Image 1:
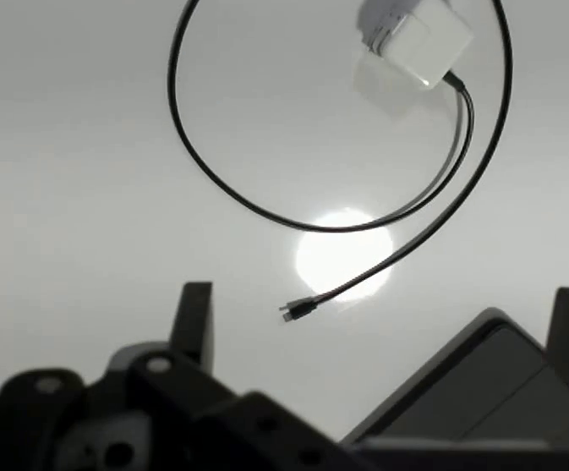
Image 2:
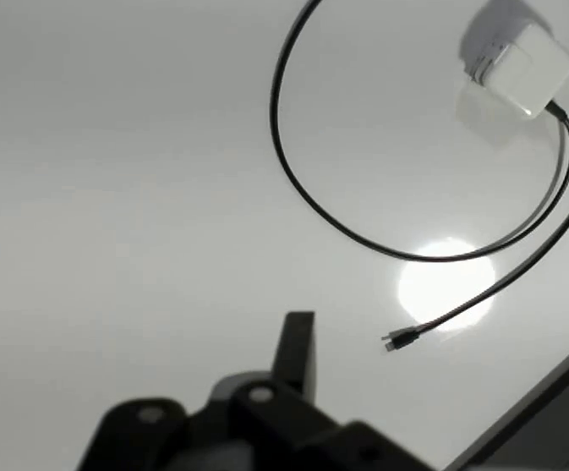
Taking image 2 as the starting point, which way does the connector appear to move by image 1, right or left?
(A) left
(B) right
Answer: (A)
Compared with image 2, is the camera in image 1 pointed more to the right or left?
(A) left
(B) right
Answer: (B)
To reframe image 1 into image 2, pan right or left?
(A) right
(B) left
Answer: (B)
